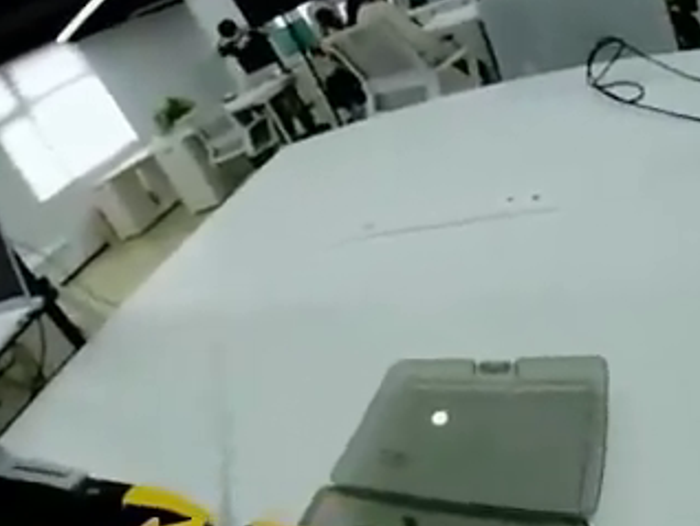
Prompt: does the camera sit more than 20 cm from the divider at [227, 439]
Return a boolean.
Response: true

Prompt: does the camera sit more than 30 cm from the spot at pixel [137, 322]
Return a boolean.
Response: true

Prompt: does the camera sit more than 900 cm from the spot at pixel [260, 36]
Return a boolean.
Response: false

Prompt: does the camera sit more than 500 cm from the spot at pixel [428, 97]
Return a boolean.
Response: false

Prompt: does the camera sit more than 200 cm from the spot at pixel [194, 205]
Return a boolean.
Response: true

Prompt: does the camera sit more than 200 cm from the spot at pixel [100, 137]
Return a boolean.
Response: true

